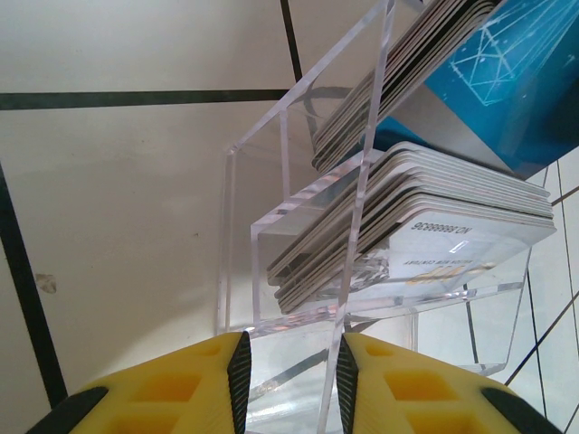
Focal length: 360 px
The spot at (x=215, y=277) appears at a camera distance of 11.5 cm.
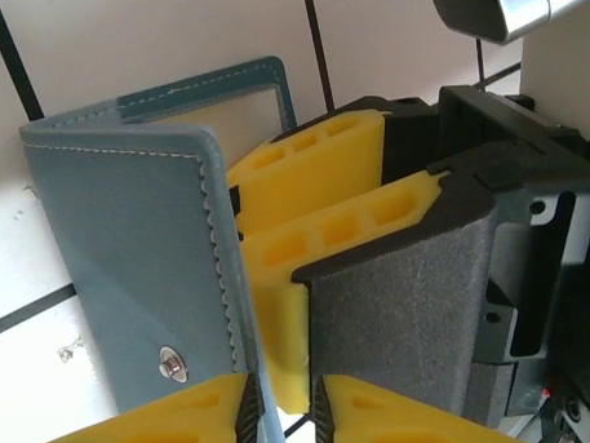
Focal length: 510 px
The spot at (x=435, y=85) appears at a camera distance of 23.0 cm.
